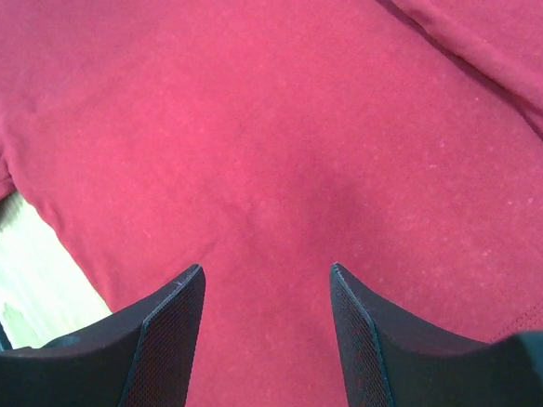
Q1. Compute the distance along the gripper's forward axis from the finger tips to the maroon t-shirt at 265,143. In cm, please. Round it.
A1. Approx. 14 cm.

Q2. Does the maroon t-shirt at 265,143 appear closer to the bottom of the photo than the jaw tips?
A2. No.

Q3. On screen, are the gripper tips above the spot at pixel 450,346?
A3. Yes.

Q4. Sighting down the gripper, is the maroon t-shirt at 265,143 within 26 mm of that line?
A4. No.

